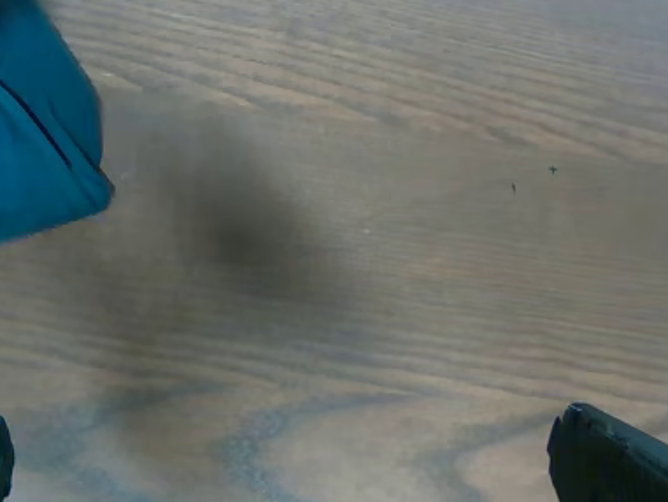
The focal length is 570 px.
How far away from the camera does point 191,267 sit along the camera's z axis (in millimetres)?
321

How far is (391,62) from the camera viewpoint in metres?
0.419

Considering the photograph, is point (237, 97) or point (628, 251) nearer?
point (237, 97)

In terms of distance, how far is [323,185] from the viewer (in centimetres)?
36.4

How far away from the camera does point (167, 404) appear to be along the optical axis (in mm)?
290

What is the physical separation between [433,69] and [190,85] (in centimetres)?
18.1

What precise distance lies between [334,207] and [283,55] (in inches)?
4.80

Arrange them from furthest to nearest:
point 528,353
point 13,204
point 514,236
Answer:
point 514,236, point 528,353, point 13,204

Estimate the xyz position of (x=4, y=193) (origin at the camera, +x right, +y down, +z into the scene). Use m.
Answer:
(-0.162, -0.028, 0.265)

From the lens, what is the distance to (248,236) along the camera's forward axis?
338 millimetres

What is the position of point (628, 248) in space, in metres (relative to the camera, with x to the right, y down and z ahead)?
(0.201, -0.002, 0.409)

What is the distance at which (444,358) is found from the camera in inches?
13.43

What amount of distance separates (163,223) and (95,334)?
0.074 metres

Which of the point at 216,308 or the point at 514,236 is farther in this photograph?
the point at 514,236

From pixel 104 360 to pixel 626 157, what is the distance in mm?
392

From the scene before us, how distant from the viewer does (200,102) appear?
36.4 centimetres

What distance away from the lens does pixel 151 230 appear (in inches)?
12.69

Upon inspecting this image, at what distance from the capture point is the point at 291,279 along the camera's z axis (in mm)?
334

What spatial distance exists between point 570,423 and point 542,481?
0.872 feet

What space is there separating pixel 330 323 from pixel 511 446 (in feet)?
0.400

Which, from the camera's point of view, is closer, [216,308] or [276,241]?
[216,308]

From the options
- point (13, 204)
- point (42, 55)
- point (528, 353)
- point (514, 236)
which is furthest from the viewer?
point (514, 236)

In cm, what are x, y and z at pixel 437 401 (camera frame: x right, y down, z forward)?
(5.7, 8.5, 33.1)
